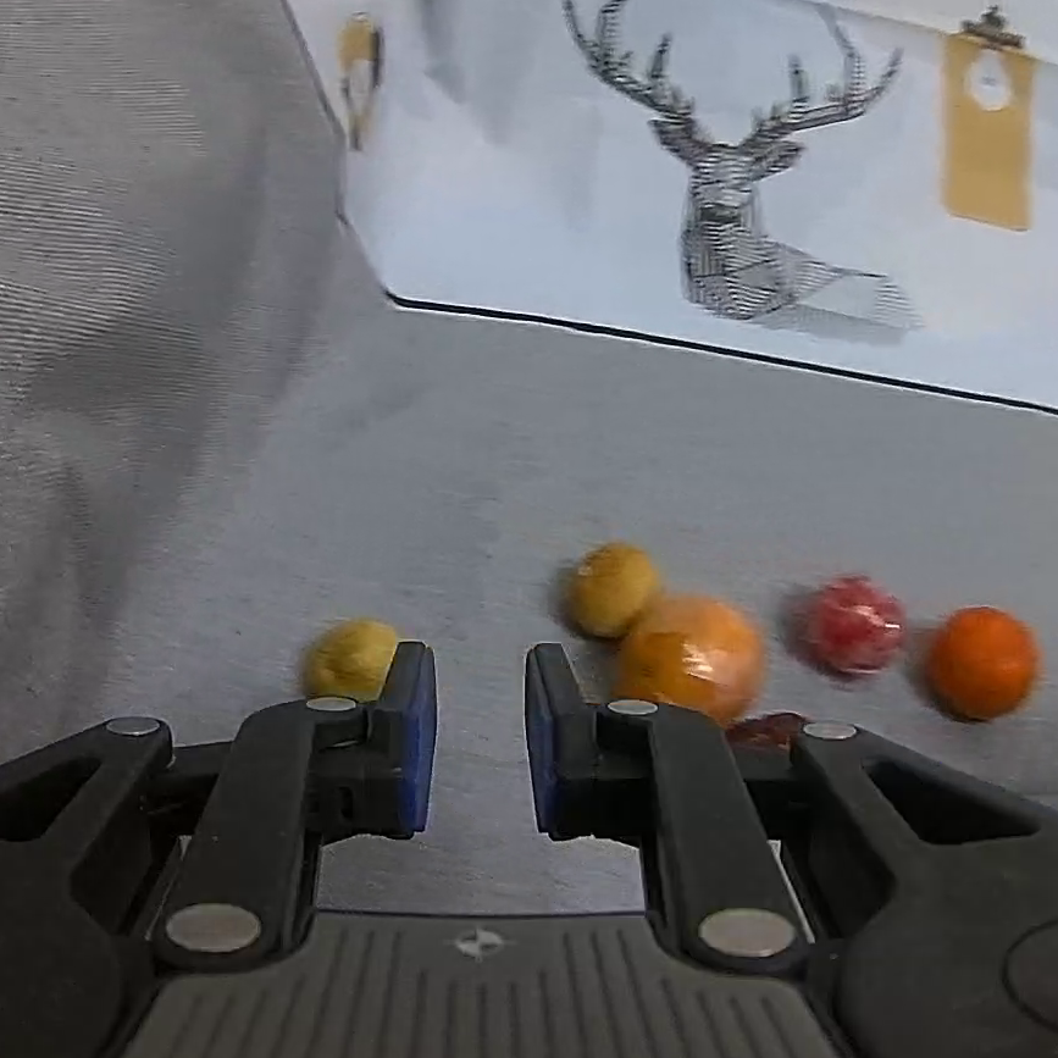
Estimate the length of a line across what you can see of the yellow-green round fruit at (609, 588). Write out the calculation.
Real size ≈ 3.0 cm
Endpoints: (576, 629), (642, 550)
Size in the image = √((642 − 576)² + (629 − 550)²) = 103 px
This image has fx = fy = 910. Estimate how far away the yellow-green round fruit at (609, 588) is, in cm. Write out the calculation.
Depth = focal length × real size ÷ size in the image = 910 × 3.0 ÷ 103 = 26.5 cm
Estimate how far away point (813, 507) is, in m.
0.322
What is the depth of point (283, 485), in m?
0.290
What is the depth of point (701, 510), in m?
0.314
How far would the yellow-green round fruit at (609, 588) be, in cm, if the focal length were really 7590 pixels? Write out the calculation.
Depth = focal length × real size ÷ size in the image = 7590 × 3.0 ÷ 103 = 221.1 cm
